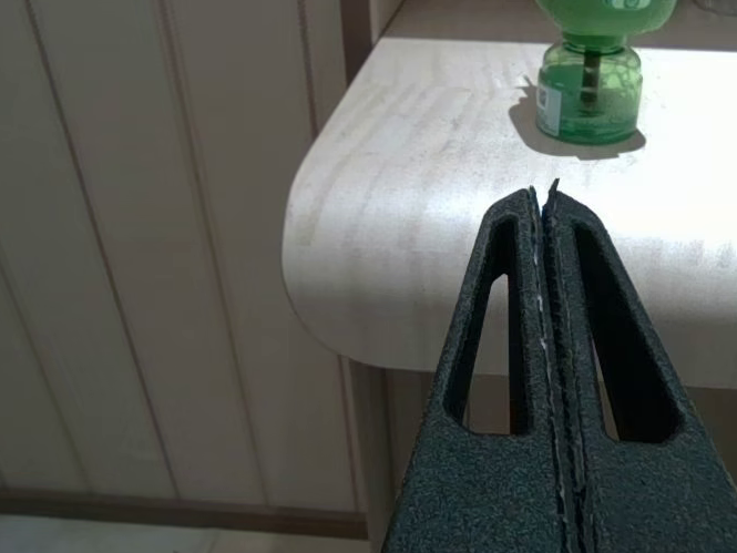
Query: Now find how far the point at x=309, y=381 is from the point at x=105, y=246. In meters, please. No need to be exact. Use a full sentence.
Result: The straight-line distance between the point at x=105, y=246 and the point at x=309, y=381 is 0.28 meters.
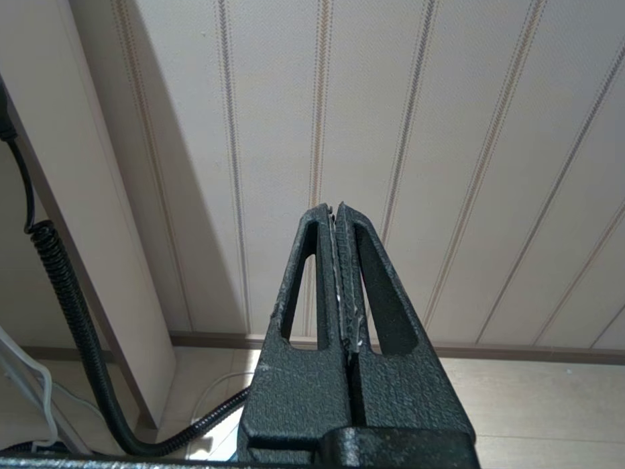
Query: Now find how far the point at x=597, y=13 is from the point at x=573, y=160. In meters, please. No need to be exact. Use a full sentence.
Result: The straight-line distance between the point at x=573, y=160 and the point at x=597, y=13 is 0.18 meters.
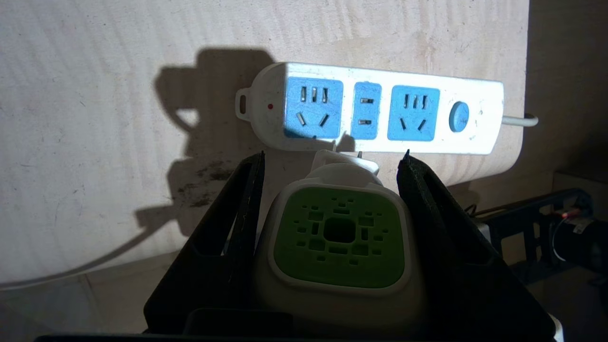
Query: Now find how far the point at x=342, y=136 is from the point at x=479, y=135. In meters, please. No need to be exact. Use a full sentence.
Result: The straight-line distance between the point at x=479, y=135 and the point at x=342, y=136 is 0.10 meters.
